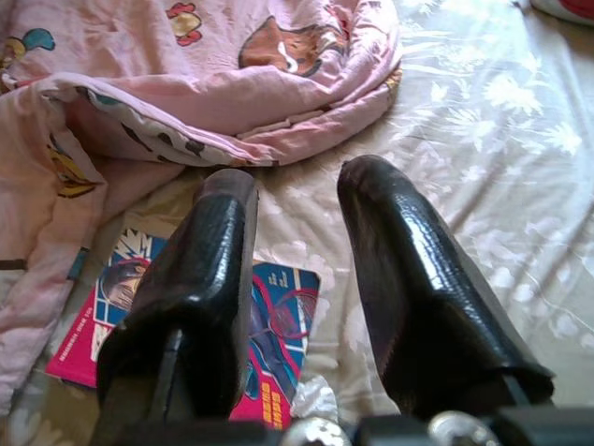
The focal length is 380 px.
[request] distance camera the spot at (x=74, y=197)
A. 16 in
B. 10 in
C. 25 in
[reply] A.
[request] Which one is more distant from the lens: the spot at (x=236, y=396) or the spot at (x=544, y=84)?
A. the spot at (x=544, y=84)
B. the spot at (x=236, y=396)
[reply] A.
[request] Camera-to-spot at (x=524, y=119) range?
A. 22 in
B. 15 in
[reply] A.
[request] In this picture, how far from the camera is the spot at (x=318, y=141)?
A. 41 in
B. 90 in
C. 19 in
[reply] C.
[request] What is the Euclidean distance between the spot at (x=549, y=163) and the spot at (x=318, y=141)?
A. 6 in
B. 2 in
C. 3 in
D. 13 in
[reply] D.
